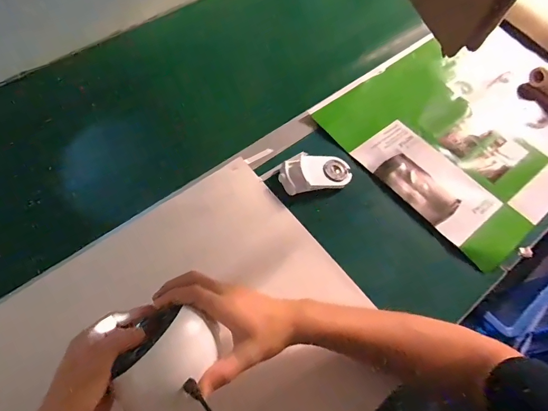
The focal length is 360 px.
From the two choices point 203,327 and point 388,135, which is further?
point 388,135

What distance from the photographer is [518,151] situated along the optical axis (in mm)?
658

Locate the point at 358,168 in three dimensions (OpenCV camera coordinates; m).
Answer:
(0.136, -0.062, 0.605)

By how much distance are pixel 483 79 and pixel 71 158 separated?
38.62 inches

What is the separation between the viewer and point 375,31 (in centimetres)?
79.4

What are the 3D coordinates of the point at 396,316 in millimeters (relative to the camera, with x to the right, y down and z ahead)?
(141, 129, 446)

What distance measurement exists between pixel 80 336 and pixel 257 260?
268 millimetres

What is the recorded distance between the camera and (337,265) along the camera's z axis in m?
0.53

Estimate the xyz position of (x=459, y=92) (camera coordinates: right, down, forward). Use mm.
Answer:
(352, -219, 718)

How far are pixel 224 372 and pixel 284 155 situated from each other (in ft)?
1.18

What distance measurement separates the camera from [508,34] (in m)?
0.82

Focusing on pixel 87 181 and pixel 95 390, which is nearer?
pixel 95 390

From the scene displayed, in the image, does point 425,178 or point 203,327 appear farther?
point 425,178

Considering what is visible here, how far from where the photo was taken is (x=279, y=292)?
53.9cm

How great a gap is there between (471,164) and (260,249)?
38.8cm

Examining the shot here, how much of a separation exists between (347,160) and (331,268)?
18.7 cm

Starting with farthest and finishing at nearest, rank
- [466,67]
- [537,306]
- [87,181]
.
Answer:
[537,306], [466,67], [87,181]

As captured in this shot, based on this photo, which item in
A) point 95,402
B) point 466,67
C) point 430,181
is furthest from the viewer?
point 466,67

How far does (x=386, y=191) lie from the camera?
59.5 centimetres

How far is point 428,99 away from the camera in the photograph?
2.405 ft

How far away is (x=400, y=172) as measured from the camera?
0.61 m

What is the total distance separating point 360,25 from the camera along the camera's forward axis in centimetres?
79.2

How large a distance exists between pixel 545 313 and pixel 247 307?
3.260 ft
